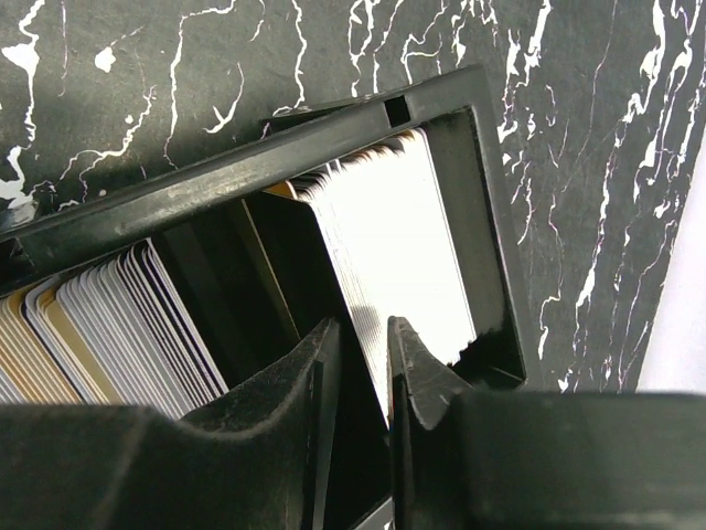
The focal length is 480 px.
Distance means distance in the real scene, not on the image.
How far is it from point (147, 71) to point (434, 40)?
0.12m

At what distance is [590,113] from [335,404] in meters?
0.25

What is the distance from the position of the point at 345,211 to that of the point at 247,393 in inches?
2.79

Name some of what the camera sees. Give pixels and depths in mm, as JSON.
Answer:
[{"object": "black tray", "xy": [249, 166], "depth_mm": 109}]

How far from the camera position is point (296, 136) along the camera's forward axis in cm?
11.2

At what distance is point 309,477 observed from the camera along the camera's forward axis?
0.09 meters

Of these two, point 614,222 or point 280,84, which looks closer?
point 280,84

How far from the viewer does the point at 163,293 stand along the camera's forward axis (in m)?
0.14

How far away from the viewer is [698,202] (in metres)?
0.38

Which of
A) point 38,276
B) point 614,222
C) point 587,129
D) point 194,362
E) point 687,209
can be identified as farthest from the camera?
point 687,209

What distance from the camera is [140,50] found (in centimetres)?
16.0

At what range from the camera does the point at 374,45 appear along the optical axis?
20.2 cm

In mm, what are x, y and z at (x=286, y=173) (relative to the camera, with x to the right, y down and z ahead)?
(-15, -21, 114)

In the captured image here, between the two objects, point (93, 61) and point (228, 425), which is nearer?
point (228, 425)

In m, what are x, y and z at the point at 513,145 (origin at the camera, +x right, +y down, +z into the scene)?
(0.088, -0.065, 0.256)

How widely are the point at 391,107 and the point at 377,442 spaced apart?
106mm

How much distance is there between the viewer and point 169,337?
0.462 feet

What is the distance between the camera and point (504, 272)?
6.28 inches
